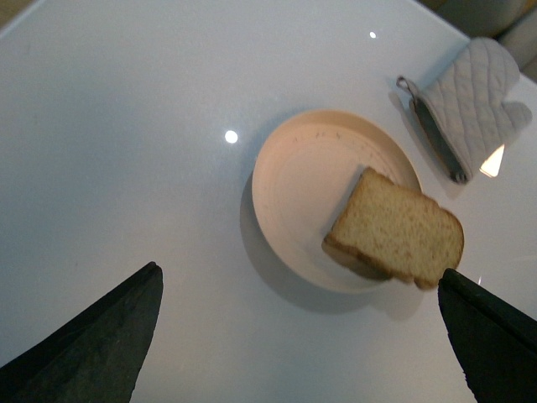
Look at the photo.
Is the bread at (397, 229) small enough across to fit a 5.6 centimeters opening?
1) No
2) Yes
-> 1)
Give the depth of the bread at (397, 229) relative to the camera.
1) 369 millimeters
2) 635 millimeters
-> 1)
